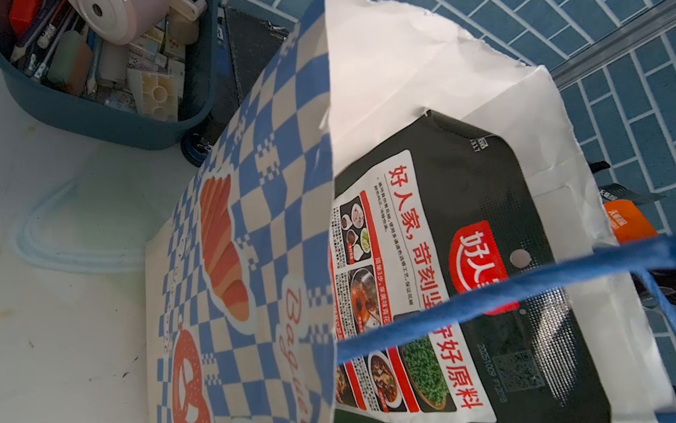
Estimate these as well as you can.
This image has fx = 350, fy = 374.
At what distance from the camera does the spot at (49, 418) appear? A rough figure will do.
0.23 m

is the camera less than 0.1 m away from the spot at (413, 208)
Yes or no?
no

